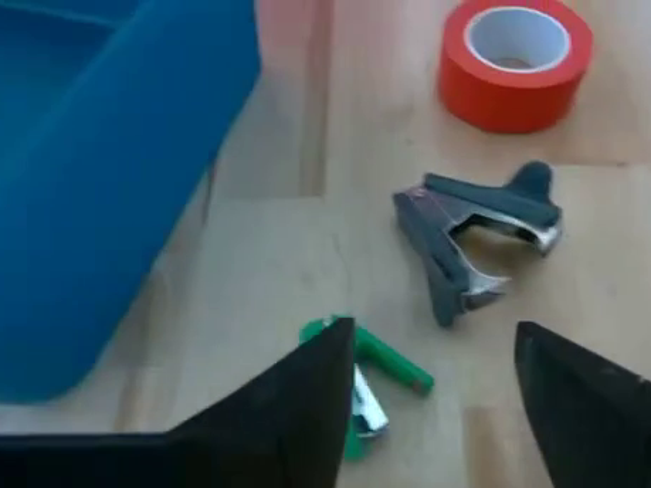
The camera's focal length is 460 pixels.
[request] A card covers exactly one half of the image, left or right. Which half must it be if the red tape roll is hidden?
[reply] Right.
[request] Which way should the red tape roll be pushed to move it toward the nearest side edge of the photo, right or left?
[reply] Right.
